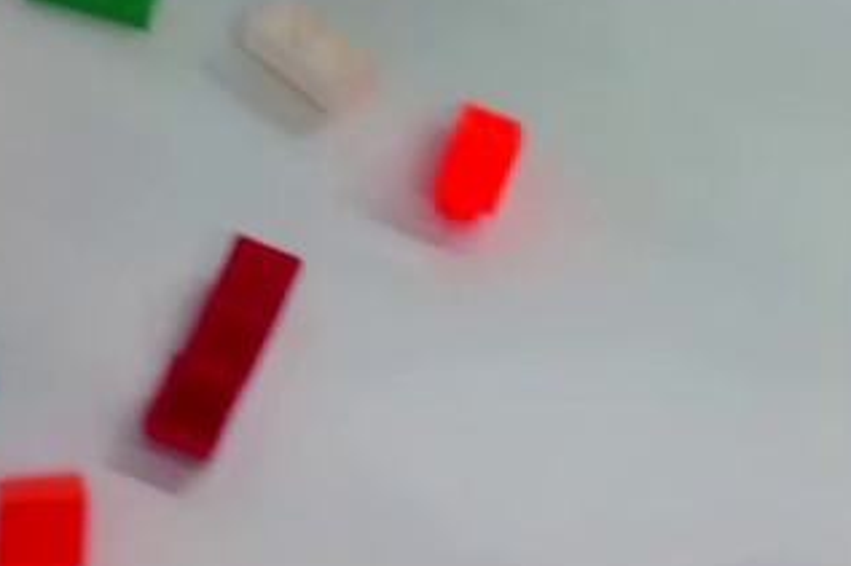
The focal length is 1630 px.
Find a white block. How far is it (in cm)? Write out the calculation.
Position in the image: (288, 36)
Edges: (258, 12), (361, 94)
Apparent size = sqrt((361 - 258)^2 + (94 - 12)^2) = 132 px
Real size: about 3.4 cm
Distance from the camera = focal length * real size / apparent size = 1630 * 3.4 / 132 = 42.0 cm
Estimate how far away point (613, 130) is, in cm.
41.6
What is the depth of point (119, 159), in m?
0.367
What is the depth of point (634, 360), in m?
0.363
